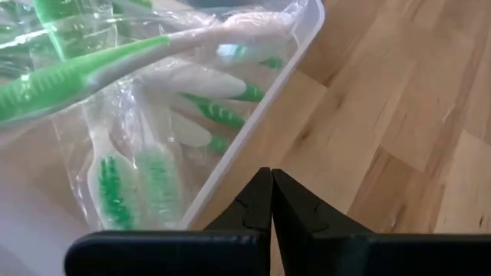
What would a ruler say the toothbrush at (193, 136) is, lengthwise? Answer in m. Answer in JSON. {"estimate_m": 0.030}
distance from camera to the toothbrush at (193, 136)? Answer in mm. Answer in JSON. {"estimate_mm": 130}
